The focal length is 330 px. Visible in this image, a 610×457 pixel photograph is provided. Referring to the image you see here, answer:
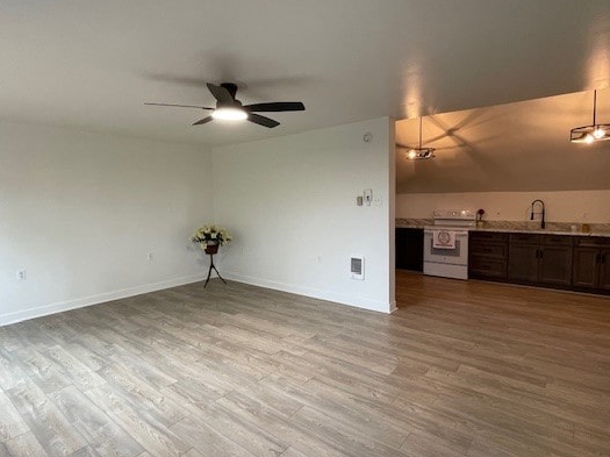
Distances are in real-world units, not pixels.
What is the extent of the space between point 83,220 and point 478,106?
530 cm

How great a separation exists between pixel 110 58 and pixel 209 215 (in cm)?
408

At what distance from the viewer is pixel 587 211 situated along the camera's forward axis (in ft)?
16.9

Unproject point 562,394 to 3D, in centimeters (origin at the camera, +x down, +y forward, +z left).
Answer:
(121, 233, -189)

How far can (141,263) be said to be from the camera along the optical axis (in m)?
5.35

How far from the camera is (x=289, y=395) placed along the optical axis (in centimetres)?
245

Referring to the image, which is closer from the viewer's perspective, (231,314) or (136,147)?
(231,314)

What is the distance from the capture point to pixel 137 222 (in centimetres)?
527

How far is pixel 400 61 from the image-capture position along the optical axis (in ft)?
7.77

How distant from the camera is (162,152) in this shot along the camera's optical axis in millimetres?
5492

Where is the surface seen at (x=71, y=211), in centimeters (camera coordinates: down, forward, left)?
(-24, 460, 321)

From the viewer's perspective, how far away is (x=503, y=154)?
16.4ft

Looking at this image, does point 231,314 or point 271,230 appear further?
point 271,230

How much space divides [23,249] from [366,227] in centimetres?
437

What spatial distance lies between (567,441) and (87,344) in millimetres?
4088

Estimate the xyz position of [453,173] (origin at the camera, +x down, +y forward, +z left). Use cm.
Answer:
(-100, 586, -272)

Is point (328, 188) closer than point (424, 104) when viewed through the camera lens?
No

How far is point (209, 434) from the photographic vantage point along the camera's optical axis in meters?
2.08

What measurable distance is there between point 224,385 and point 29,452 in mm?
1176

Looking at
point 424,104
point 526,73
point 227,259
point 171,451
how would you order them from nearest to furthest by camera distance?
point 171,451, point 526,73, point 424,104, point 227,259

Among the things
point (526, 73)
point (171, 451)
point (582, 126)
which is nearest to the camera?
point (171, 451)

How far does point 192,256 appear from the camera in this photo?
19.8 feet

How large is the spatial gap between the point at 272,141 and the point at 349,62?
9.86ft
